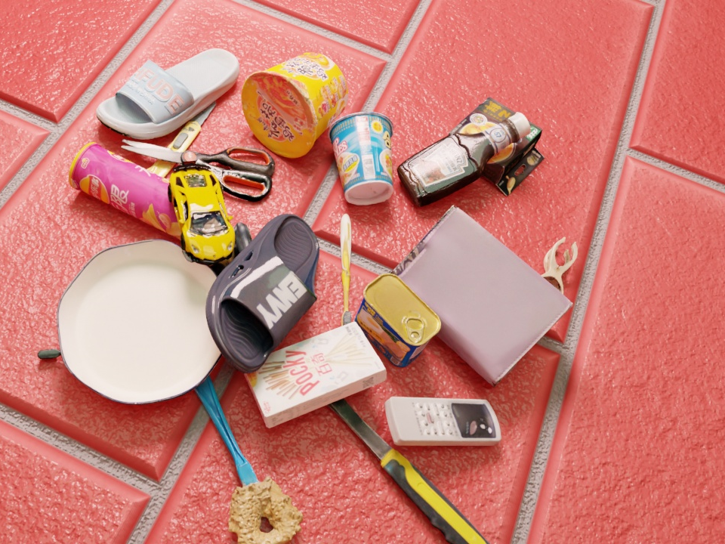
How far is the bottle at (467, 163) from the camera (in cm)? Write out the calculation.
Edges: (406, 190), (527, 118)
Physical size across the line of sight ≈ 20.7 cm
Size in pixels = sqrt((527 - 406)^2 + (190 - 118)^2) = 141 px
Focal length ≈ 690 px
Distance from the camera = focal length * physical size / size in pixels = 690 * 20.7 / 141 = 101.3 cm
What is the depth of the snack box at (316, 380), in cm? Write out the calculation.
Edges: (253, 396), (373, 347)
Physical size across the line of sight ≈ 15.7 cm
Size in pixels = sqrt((373 - 253)^2 + (396 - 347)^2) = 130 px
Distance from the camera = focal length * physical size / size in pixels = 690 * 15.7 / 130 = 83.3 cm
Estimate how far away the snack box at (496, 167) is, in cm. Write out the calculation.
Edges: (471, 111), (531, 172)
Physical size across the line of sight ≈ 13.4 cm
Size in pixels = sqrt((531 - 471)^2 + (172 - 111)^2) = 86 px
Distance from the camera = focal length * physical size / size in pixels = 690 * 13.4 / 86 = 107.5 cm
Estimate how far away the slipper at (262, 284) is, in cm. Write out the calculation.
Edges: (313, 232), (217, 345)
Physical size across the line of sight ≈ 18.5 cm
Size in pixels = sqrt((313 - 217)^2 + (345 - 232)^2) = 148 px
Distance from the camera = focal length * physical size / size in pixels = 690 * 18.5 / 148 = 86.2 cm
